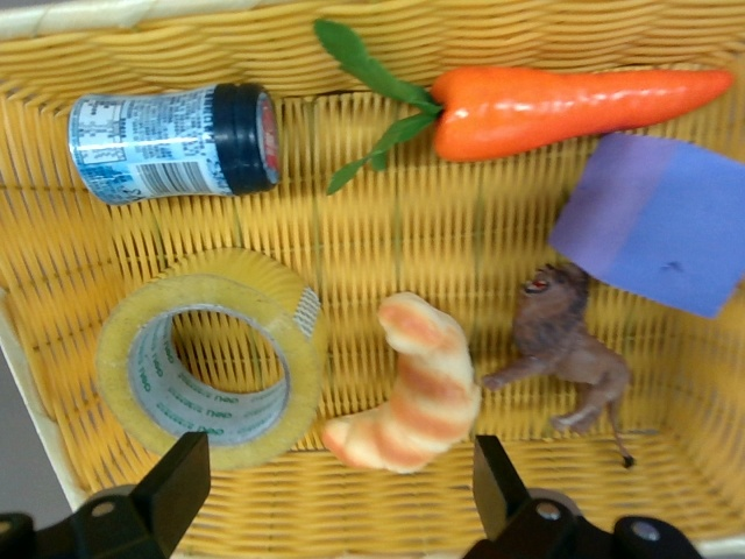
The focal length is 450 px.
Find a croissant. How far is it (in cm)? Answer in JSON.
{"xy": [412, 390], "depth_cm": 24.8}
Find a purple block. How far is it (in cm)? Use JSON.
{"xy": [653, 221], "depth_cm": 18.3}
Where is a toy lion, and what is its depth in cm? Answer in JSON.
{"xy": [569, 349], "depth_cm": 23.6}
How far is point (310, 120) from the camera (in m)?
0.23
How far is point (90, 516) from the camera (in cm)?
10.1
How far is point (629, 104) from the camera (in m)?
0.20
